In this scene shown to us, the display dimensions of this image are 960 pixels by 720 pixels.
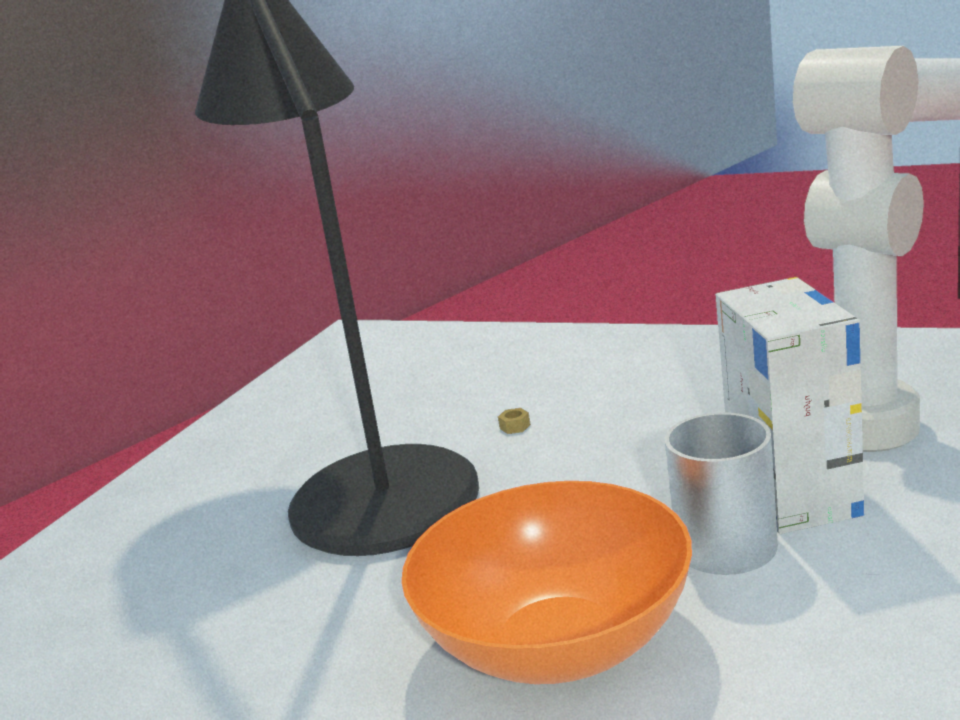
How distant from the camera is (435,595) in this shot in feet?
2.27

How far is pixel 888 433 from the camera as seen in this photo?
824 millimetres

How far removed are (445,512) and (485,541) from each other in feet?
0.31

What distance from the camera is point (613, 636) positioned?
58.4 centimetres

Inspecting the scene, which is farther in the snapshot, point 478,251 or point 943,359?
point 478,251

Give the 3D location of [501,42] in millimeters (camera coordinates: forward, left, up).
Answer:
(4088, -84, 1243)

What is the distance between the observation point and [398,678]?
0.67m

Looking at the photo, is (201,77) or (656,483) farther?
(201,77)

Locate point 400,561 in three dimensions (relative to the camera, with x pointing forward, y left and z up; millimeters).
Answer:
(799, 61, -154)

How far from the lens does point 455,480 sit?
0.87 metres

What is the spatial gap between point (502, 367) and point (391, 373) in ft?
0.42

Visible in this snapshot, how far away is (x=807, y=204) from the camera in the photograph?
797 mm

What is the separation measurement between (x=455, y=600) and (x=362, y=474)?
0.745ft

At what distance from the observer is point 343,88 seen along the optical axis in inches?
33.92

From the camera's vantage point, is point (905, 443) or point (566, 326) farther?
point (566, 326)

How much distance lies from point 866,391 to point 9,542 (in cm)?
257.9

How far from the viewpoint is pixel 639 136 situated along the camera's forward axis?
15.684 ft
